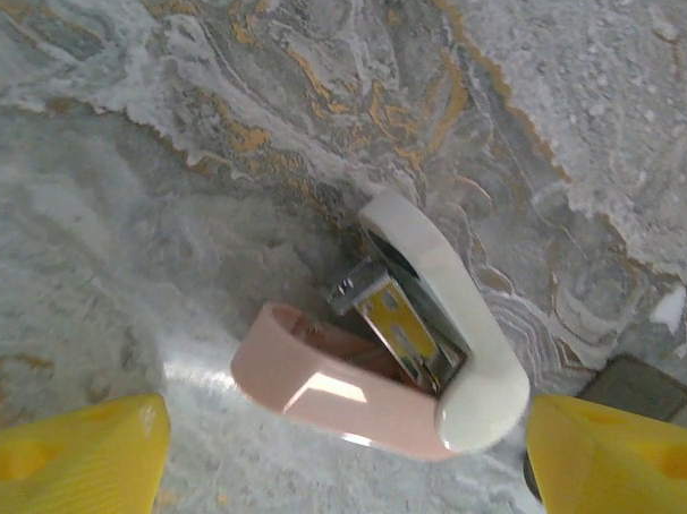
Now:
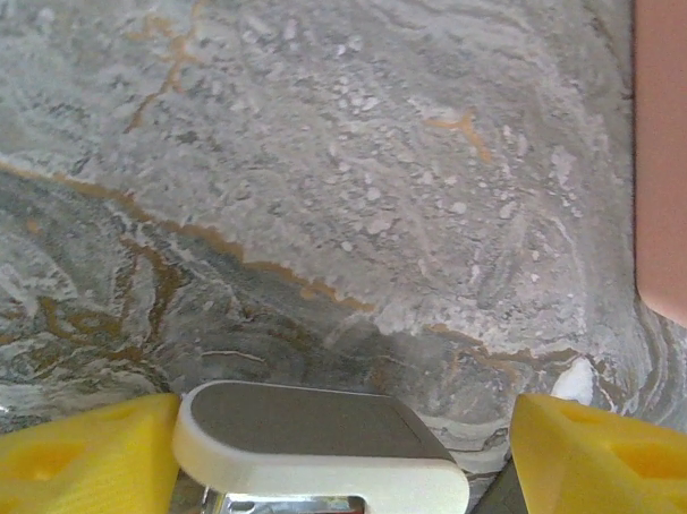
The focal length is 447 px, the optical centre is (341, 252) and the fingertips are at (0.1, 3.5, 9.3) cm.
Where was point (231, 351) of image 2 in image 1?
[474, 182]
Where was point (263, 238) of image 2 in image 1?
[526, 89]
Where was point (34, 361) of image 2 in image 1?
[350, 137]
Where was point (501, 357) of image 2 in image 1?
[634, 262]
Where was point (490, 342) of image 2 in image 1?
[631, 246]
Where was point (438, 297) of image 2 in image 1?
[612, 189]
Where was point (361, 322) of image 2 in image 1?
[560, 191]
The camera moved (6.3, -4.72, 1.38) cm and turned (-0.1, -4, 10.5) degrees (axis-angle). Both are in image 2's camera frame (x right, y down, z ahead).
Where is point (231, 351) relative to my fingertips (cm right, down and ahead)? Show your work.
Match in image 1: (474, 182)
Lens distortion: small
Corrected for the turn = (474, 182) rotated by (0.1, 4, -10.5) degrees = (493, 153)
Disparity in x = 493 - 231 = 262 px
Pixels from centre = 493 - 341 = 152 px
Depth = (focal length · move right - pixels from centre · move ahead) / disparity = (447 · 6.3 - 152 · 1.38) / 262 = (2816.1 - 209.76) / 262 = 2606.34 / 262 = 9.9 cm
Right of the camera = (x - centre x) · depth / focal length = (231 - 341) · 9.9 / 447 = -2.4 cm
Down from the camera = (y - centre y) · depth / focal length = (351 - 252) · 9.9 / 447 = 2.2 cm
Offset = (right, down, depth) - fingertips = (-2.4, 2.2, 9.9) - (0.1, 3.5, 9.3) = (-2.5, -1.3, 0.6) cm
Between the fingers? maybe
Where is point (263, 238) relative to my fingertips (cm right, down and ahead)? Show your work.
Match in image 1: (526, 89)
Lens distortion: small
Corrected for the turn = (526, 89) rotated by (0.1, 4, -10.5) degrees = (529, 48)
Disparity in x = 529 - 263 = 266 px
Pixels from centre = 529 - 341 = 188 px
Depth = (focal length · move right - pixels from centre · move ahead) / disparity = (447 · 6.3 - 188 · 1.38) / 266 = (2816.1 - 259.44) / 266 = 2556.66 / 266 = 9.6 cm
Right of the camera = (x - centre x) · depth / focal length = (263 - 341) · 9.6 / 447 = -1.7 cm
Down from the camera = (y - centre y) · depth / focal length = (238 - 252) · 9.6 / 447 = -0.3 cm
Offset = (right, down, depth) - fingertips = (-1.7, -0.3, 9.6) - (0.1, 3.5, 9.3) = (-1.8, -3.8, 0.3) cm
Between the fingers? no
